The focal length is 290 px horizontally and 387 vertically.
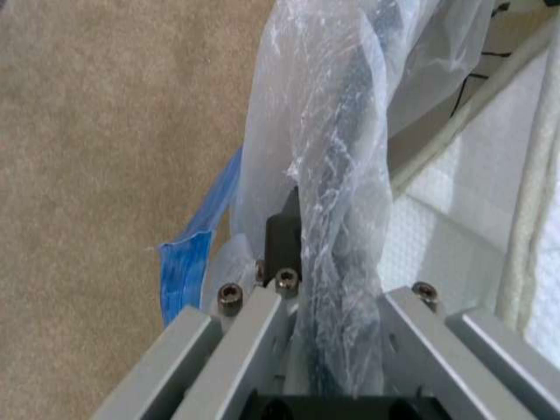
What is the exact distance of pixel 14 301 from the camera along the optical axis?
357mm

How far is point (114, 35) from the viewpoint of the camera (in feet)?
1.504

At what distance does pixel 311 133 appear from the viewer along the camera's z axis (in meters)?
0.115

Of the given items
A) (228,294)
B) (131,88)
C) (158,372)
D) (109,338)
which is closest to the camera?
(158,372)

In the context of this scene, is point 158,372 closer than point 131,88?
Yes

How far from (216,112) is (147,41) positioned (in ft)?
0.476

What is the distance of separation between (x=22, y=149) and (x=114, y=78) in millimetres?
145

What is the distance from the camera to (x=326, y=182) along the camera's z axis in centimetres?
10.5

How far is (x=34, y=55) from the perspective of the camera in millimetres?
426

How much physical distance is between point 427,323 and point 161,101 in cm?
46.6

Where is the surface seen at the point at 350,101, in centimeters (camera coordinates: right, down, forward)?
(2.7, -3.2, 10.9)

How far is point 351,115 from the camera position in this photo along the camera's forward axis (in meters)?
0.108

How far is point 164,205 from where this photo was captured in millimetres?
420

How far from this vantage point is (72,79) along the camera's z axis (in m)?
0.431

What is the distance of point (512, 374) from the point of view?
0.068 metres

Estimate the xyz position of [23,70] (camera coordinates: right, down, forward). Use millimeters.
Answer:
(-379, -158, 419)

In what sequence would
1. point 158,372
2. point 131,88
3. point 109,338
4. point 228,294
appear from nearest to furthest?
point 158,372, point 228,294, point 109,338, point 131,88

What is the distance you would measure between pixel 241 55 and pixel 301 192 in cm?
44.5

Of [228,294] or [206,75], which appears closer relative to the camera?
[228,294]

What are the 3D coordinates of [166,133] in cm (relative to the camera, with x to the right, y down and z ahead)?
(-17.5, -9.3, 44.4)

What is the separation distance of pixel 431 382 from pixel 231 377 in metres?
0.050

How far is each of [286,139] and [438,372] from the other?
10.2cm

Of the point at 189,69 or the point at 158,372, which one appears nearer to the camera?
the point at 158,372
